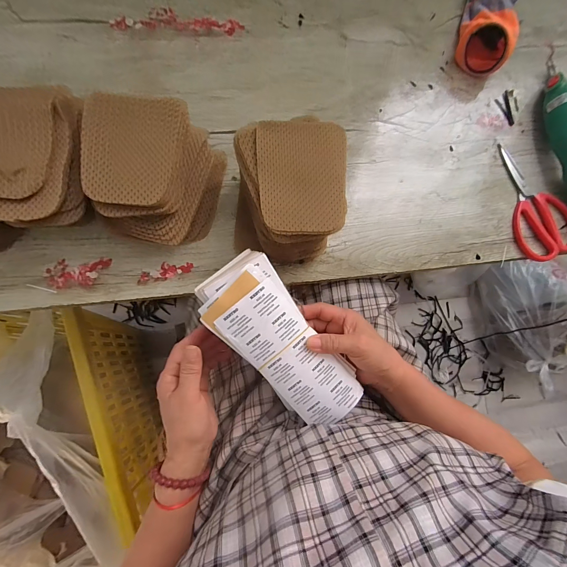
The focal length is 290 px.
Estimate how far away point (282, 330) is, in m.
0.313
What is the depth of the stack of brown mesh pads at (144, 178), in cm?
33.9
